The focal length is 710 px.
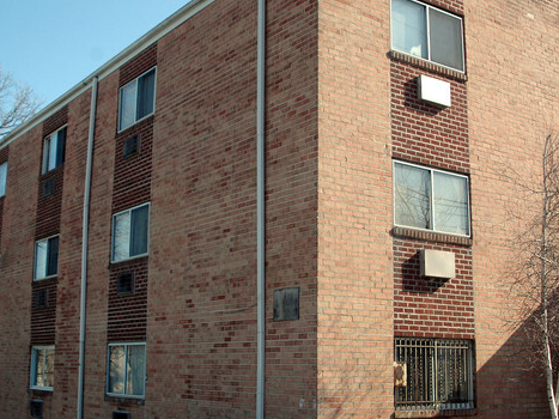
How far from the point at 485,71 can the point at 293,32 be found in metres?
3.87

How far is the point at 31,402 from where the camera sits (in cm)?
1735

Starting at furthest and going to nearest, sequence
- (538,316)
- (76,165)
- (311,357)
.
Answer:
1. (76,165)
2. (538,316)
3. (311,357)

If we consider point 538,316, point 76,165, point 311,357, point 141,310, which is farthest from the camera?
point 76,165

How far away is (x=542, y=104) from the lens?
13.7 metres

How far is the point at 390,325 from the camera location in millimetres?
10604

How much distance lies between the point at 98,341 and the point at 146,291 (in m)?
2.19

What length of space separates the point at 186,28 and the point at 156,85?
54.7 inches

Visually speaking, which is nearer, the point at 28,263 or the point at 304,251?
the point at 304,251

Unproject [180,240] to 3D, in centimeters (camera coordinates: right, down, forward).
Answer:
(-181, 55, 1295)

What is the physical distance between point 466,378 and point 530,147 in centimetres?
458

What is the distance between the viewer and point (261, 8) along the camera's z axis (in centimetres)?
1180

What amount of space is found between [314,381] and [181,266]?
4098 millimetres

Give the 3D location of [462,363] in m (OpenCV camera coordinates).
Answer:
(2.95, 2.48, 11.53)

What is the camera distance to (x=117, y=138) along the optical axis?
619 inches

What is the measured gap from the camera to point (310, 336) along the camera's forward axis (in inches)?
385

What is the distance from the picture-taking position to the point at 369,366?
1021cm

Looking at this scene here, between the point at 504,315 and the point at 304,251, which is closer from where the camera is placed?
the point at 304,251

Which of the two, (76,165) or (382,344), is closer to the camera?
(382,344)

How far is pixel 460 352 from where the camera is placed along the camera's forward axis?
11.6 meters

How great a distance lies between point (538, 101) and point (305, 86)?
5383mm

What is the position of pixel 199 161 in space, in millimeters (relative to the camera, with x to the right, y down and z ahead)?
(-1447, -873, 12882)

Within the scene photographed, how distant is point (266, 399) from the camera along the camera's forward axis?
1032 cm
